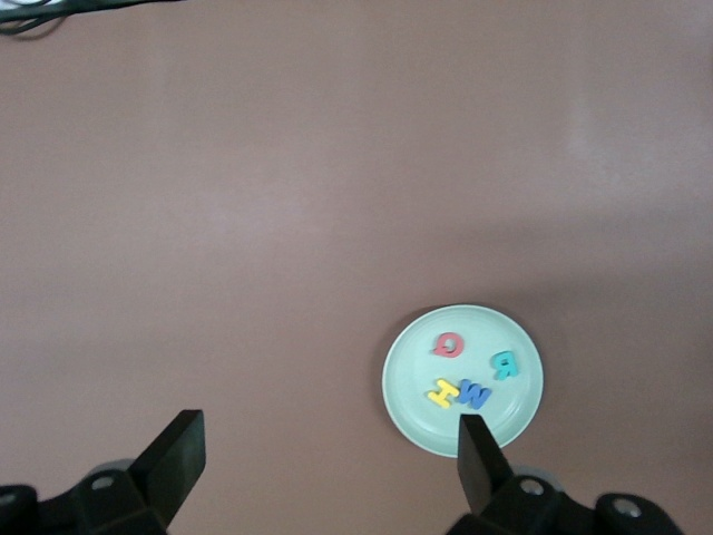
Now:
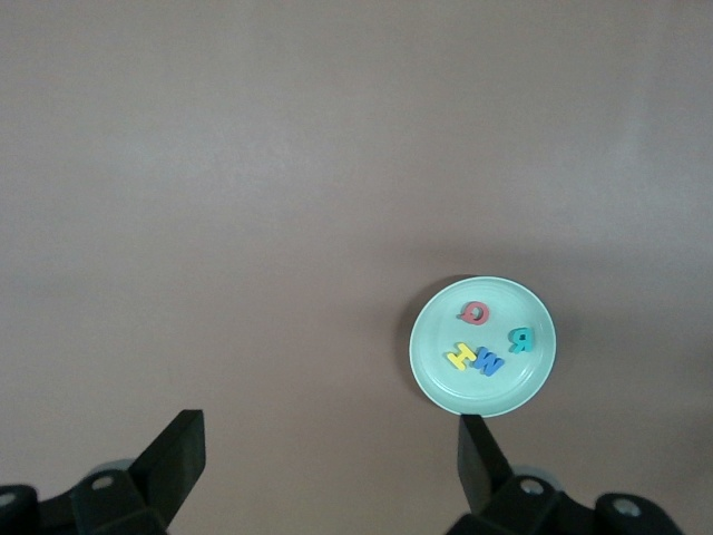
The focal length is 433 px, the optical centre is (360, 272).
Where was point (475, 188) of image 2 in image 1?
[421, 215]
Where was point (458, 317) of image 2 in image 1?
[431, 352]
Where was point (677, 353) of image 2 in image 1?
[683, 349]
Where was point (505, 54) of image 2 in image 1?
[423, 72]
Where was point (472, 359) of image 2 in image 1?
[456, 394]
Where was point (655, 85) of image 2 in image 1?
[590, 70]
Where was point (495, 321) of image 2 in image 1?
[472, 350]
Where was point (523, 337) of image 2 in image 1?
[505, 361]
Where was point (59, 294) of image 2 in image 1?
[29, 397]
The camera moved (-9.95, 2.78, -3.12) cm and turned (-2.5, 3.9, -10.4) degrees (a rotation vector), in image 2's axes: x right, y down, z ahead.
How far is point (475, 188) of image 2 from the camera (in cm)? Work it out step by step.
In image 1: (421, 215)
Lens distortion: small
Corrected for the turn = (421, 215) rotated by (2.5, -3.9, 10.4) degrees = (403, 206)
Shift in x = 403 − 475 = -72 px
Pixels from centre = 403 − 360 = 43 px
Depth = (focal length × move right − pixels from centre × move ahead) ÷ shift = (433 × (-9.95) − 43 × (-3.12)) ÷ (-72) = (-4308.35 − (-134.16)) ÷ (-72) = -4174.19 ÷ (-72) = 58.0 cm
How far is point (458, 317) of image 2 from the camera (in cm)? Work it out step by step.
In image 1: (431, 352)
Lens distortion: small
Corrected for the turn = (431, 352) rotated by (2.5, -3.9, 10.4) degrees = (387, 341)
Shift in x = 387 − 458 = -71 px
Pixels from centre = 387 − 360 = 27 px
Depth = (focal length × move right − pixels from centre × move ahead) ÷ shift = (433 × (-9.95) − 27 × (-3.12)) ÷ (-71) = (-4308.35 − (-84.24)) ÷ (-71) = -4224.11 ÷ (-71) = 59.5 cm
